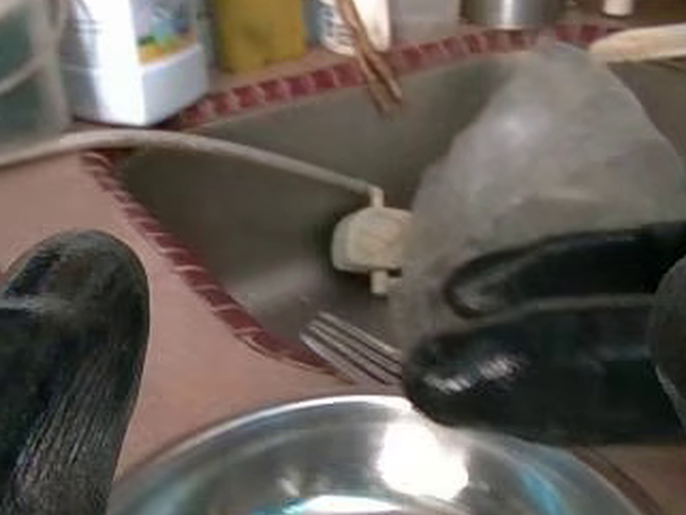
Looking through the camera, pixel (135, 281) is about 100 millimeters away.
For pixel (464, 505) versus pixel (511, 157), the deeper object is pixel (511, 157).
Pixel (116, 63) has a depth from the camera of 499 millimeters.
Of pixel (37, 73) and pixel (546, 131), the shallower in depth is pixel (37, 73).
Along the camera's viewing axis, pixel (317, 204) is 615 millimeters out.
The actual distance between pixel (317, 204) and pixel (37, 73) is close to 220 millimeters.
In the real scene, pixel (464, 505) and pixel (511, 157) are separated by 394 millimeters, point to point.
